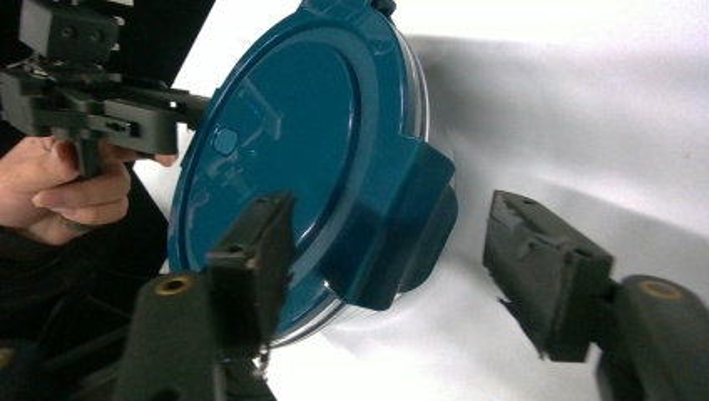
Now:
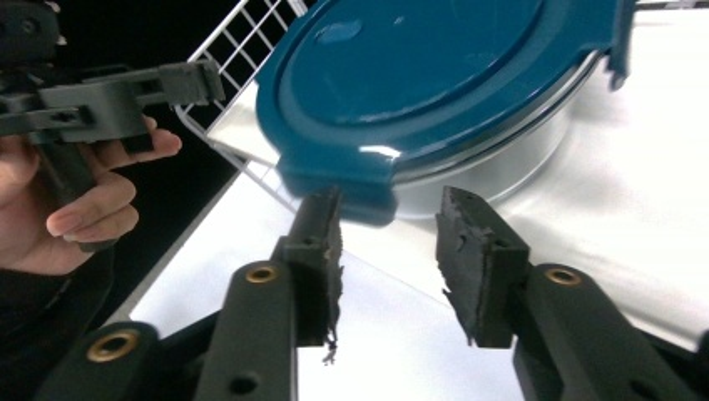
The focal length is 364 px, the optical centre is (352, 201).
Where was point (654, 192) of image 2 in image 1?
out of view
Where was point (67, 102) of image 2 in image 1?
moved
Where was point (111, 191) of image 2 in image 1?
moved
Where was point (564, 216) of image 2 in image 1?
out of view
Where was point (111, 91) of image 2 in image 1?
moved
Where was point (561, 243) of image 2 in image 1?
out of view
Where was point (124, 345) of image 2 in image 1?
on the gripper
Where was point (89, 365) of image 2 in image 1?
on the gripper
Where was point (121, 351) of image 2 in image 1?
on the gripper
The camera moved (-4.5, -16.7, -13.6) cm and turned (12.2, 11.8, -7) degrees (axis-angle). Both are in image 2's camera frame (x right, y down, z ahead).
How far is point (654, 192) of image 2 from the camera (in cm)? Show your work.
In image 1: out of view, so can't triangulate
Estimated depth ≈ 30.6 cm
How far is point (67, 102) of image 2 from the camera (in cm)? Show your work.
In image 1: it moved, so can't triangulate
Estimated depth ≈ 16.3 cm
